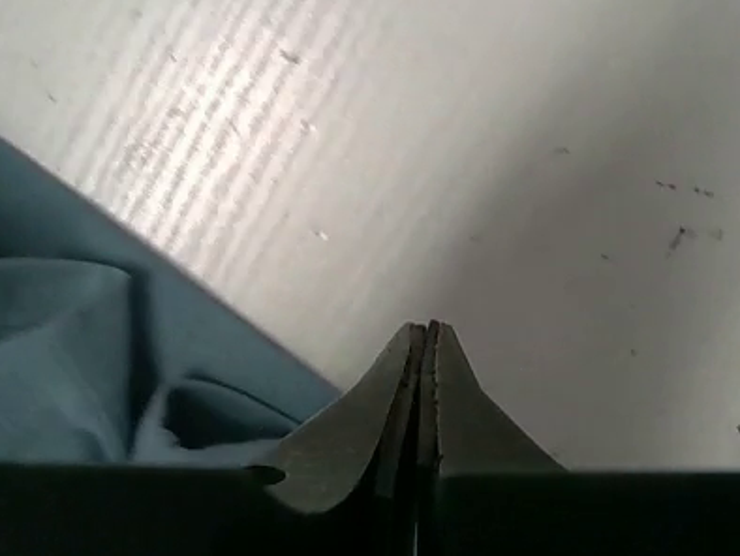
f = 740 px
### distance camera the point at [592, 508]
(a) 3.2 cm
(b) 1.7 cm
a

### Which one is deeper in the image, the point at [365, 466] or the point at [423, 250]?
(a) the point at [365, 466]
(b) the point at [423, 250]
b

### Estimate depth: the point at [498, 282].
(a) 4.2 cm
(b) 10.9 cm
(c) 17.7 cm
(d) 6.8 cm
c

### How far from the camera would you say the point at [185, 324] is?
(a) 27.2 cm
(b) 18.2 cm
b

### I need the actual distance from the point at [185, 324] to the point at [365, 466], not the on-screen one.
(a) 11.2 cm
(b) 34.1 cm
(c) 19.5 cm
a

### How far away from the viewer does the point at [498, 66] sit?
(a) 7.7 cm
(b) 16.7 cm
b

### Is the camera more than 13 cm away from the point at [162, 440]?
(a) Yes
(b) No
a

